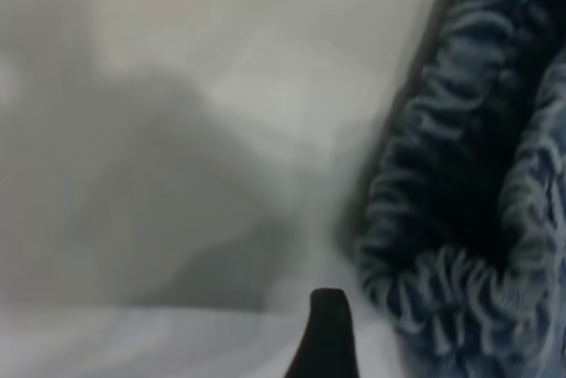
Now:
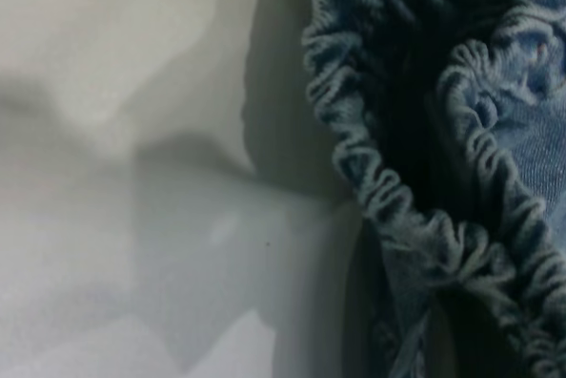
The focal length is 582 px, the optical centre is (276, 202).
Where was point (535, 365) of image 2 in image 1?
on the gripper
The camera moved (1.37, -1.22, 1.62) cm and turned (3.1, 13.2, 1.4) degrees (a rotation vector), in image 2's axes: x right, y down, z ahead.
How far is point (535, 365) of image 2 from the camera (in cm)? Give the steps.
In image 1: it moves with the camera, so can't triangulate
Estimated depth ≈ 10.3 cm
